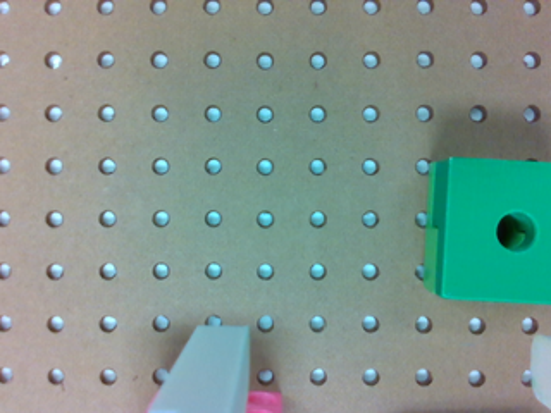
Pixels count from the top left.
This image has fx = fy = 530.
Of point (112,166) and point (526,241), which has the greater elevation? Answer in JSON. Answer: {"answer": "point (526,241)"}
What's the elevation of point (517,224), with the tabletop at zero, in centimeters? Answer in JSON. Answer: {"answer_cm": 1.8}
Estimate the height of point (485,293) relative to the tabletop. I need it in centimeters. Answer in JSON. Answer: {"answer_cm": 3.0}
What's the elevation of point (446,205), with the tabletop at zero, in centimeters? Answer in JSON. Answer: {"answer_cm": 2.9}
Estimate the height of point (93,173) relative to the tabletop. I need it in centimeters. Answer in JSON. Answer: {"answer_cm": 0.0}
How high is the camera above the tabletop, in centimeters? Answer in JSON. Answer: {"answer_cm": 25.4}
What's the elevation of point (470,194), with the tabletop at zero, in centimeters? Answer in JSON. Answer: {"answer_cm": 3.0}
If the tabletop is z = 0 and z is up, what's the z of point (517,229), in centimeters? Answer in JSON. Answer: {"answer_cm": 1.7}
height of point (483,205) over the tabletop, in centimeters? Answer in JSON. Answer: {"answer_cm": 3.0}
